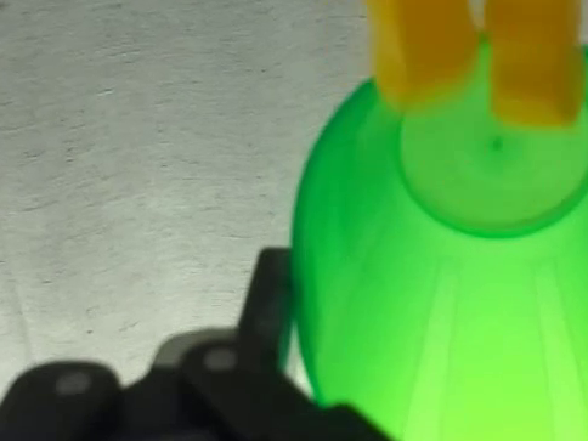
Find the depth of the green cup near <502, 316>.
Options: 22.8 cm | 10.1 cm | 15.2 cm | 34.4 cm
Answer: 15.2 cm
Tell me the distance from the viewpoint to point <209, 208>.
Options: 437.9 cm | 108.0 cm | 881.7 cm | 217.4 cm
Answer: 108.0 cm
Tell me how far into the scene point <320, 72> sits, measured from the camera.
Options: 56.6 cm | 16.6 cm | 104.5 cm | 30.6 cm
Answer: 104.5 cm
How far away does point <473, 309> sit from the point where this was shot?
Options: 15.2 cm | 60.3 cm | 30.3 cm | 7.6 cm
Answer: 15.2 cm
